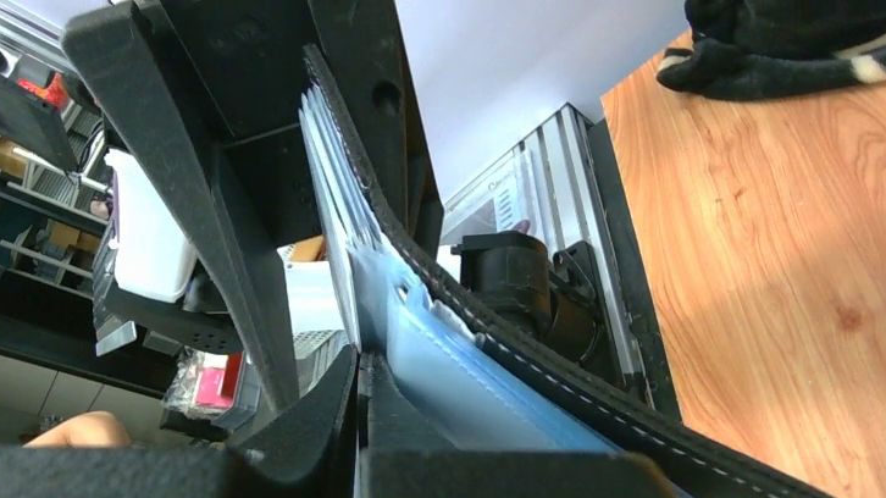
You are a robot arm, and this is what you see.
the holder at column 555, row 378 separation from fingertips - 62 millimeters
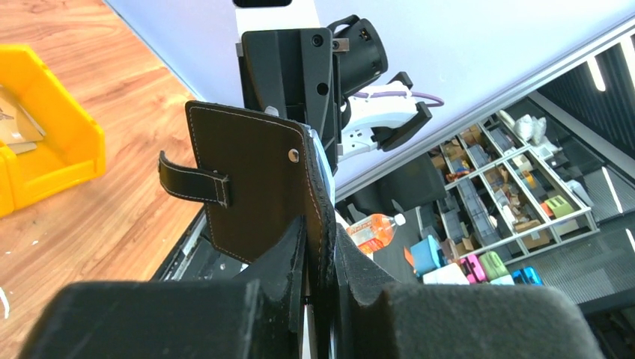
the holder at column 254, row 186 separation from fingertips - 41 millimeters
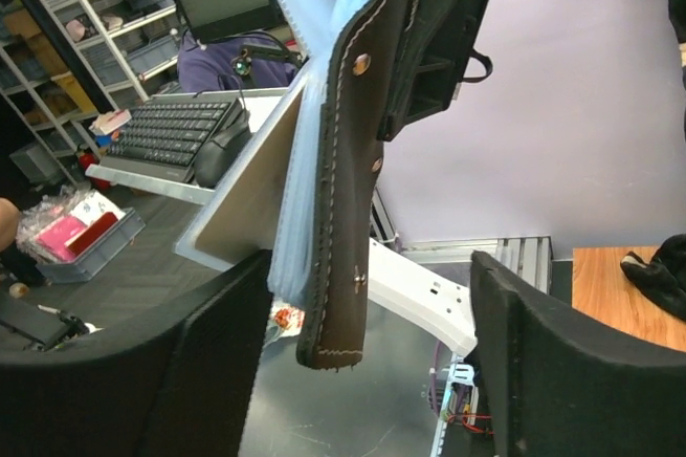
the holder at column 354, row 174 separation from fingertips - 38 millimeters
